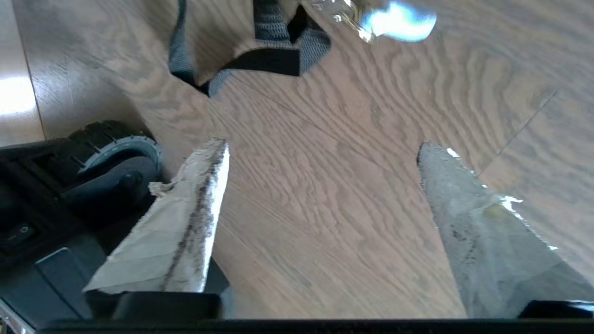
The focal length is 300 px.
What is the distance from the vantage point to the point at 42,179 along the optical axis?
1.146 ft

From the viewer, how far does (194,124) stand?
0.416 metres

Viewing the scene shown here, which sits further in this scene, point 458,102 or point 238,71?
point 238,71

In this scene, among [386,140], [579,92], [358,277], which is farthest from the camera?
[358,277]

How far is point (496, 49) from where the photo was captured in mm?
217

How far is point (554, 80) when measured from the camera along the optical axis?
0.209m

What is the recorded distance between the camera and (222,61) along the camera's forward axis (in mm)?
345

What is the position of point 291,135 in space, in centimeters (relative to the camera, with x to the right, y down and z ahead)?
(-0.8, -3.8, 34.2)

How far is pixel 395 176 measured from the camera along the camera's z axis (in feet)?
0.985

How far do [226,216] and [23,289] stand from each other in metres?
0.251

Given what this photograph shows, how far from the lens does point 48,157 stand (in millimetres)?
382

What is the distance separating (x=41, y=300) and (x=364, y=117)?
34.1cm

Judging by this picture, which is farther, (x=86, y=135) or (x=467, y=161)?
(x=86, y=135)

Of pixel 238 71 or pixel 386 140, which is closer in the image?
pixel 386 140

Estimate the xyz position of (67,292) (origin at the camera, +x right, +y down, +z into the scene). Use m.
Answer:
(-0.222, 0.118, 0.284)

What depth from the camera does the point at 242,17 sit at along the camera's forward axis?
307 millimetres

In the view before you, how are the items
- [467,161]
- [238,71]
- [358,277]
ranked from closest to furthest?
[467,161]
[238,71]
[358,277]

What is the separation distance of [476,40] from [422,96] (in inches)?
2.17

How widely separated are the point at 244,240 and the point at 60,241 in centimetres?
24.2

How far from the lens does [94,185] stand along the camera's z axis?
0.384 m

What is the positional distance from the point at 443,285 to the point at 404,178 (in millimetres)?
134

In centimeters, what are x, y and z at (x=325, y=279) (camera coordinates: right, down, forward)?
(3.7, 15.5, 42.1)

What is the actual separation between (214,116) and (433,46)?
10.57 inches
